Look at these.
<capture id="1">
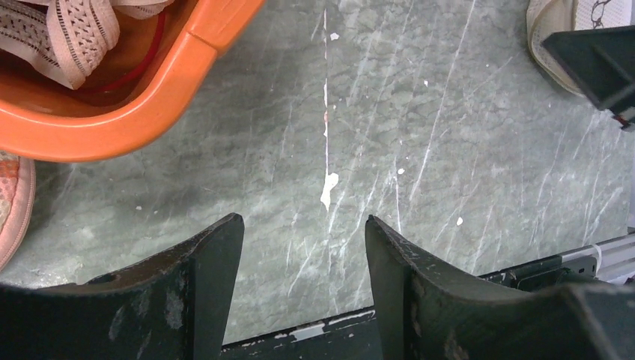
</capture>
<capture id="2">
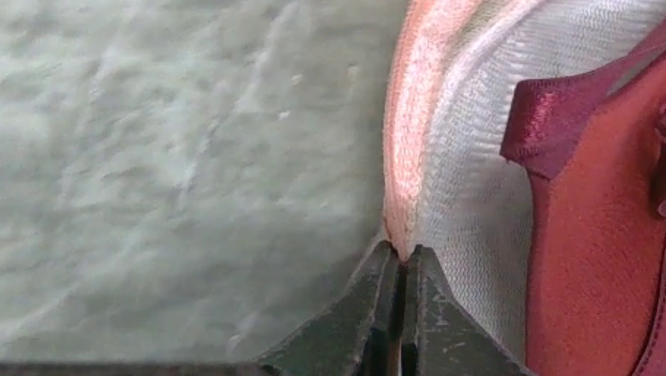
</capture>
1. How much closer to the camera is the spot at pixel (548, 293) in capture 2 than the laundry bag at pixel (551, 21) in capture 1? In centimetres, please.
23.7 centimetres
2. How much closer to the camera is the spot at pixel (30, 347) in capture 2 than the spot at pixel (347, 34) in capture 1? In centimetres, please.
13.9 centimetres
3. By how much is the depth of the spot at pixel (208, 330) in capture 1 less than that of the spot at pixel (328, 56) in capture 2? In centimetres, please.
4.7 centimetres
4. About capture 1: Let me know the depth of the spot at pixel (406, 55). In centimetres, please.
About 31.7 centimetres
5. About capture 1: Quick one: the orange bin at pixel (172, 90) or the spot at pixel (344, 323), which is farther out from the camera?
The spot at pixel (344, 323)
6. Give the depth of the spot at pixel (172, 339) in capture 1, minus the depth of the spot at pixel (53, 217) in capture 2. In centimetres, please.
-6.4 centimetres
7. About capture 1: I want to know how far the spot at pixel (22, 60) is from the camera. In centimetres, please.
About 16.3 centimetres
